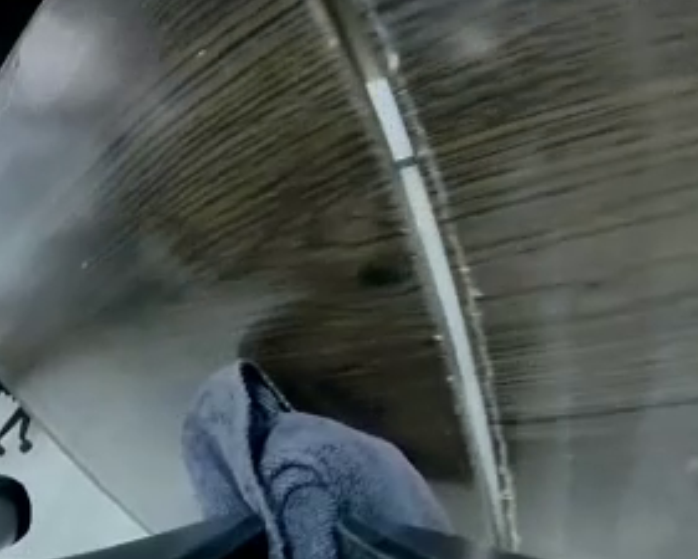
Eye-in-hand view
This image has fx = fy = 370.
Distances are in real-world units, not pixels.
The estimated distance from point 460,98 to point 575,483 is 14 centimetres.
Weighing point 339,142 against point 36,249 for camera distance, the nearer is point 339,142.
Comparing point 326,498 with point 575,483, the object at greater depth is point 575,483.
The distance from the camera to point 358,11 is 8 centimetres.
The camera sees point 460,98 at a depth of 8 centimetres.
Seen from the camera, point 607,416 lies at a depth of 11 centimetres.
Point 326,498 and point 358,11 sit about 12 centimetres from each other.
